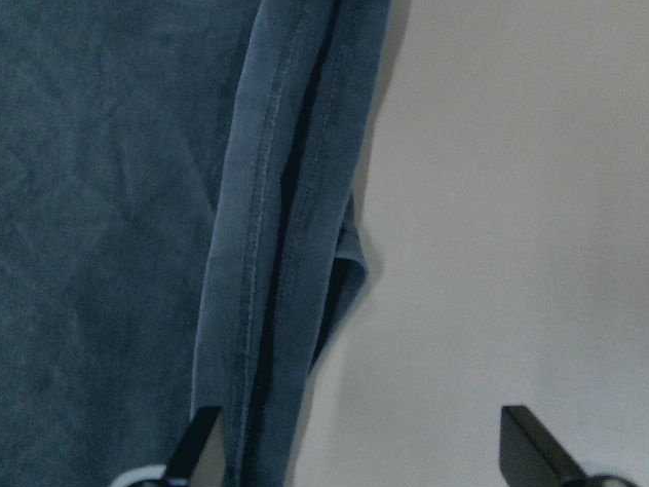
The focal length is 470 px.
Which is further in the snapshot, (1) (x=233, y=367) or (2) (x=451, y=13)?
(2) (x=451, y=13)

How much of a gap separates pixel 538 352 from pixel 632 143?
0.13 metres

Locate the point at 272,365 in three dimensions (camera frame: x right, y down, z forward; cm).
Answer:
(-2.3, 5.4, 21.2)

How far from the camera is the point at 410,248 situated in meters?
0.23

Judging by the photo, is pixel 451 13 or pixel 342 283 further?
pixel 451 13

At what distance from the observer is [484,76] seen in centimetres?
26.0

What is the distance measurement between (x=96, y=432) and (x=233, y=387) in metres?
0.07

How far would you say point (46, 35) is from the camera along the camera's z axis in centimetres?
26.5

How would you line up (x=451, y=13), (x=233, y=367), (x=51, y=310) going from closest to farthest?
1. (x=233, y=367)
2. (x=51, y=310)
3. (x=451, y=13)

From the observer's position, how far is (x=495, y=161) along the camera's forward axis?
24.6cm

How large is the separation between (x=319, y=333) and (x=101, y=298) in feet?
0.36

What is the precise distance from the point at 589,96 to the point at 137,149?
245mm

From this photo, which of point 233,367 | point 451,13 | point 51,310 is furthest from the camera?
point 451,13

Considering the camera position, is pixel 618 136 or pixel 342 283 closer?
pixel 342 283

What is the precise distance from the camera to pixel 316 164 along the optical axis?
233 mm

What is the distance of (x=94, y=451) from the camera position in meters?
0.22

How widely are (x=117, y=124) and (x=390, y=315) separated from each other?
17.5 cm

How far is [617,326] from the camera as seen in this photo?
0.22 m

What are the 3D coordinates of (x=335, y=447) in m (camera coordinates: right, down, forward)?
(0.005, 0.088, 0.205)

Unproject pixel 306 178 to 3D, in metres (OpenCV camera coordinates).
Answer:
(-0.009, -0.032, 0.232)

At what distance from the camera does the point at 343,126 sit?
239 mm

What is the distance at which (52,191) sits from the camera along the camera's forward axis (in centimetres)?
24.7

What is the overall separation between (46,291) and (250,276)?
107 mm
